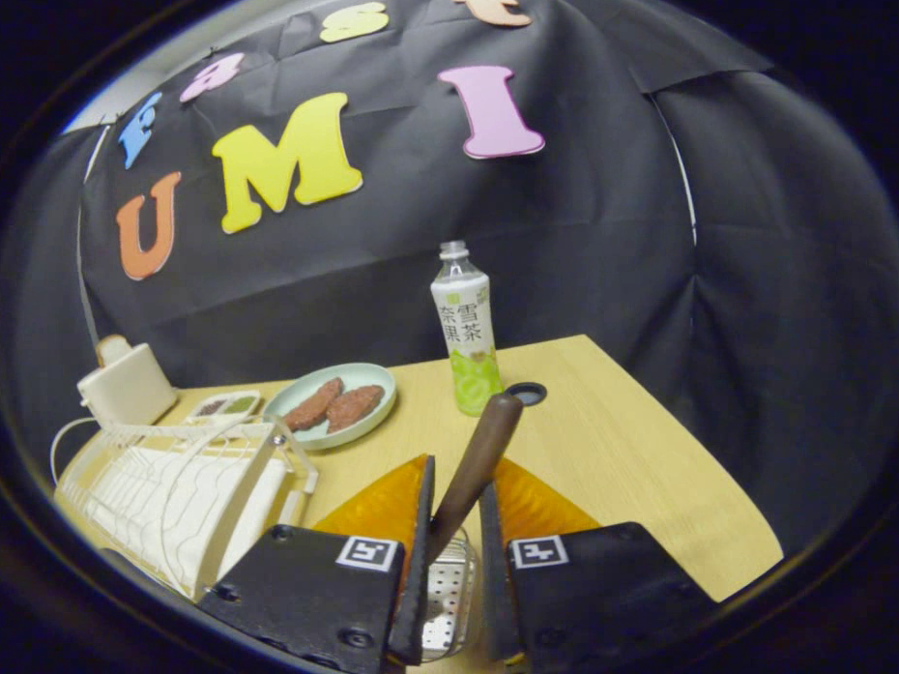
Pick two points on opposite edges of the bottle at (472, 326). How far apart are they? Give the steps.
True span ≈ 5.0 cm
Edges: (442, 333), (490, 323)
Span in pixels = √((490 - 442)² + (333 - 323)²) = 49 px
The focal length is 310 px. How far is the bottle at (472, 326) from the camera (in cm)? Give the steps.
Depth = focal length × true span / span in pixels = 310 × 5.0 / 49 = 31.6 cm
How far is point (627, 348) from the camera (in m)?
0.633
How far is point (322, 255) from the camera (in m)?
0.548
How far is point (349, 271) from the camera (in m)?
0.562
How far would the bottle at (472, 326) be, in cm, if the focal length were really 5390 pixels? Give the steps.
Depth = focal length × true span / span in pixels = 5390 × 5.0 / 49 = 550.0 cm
